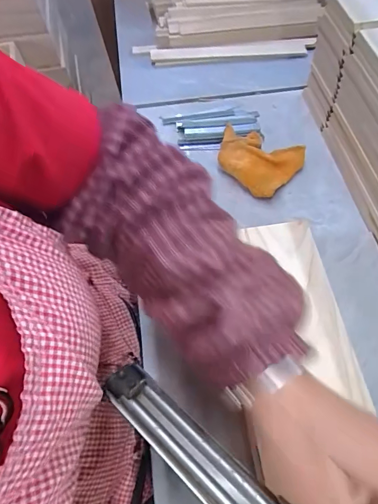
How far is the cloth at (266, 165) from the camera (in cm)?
50.5
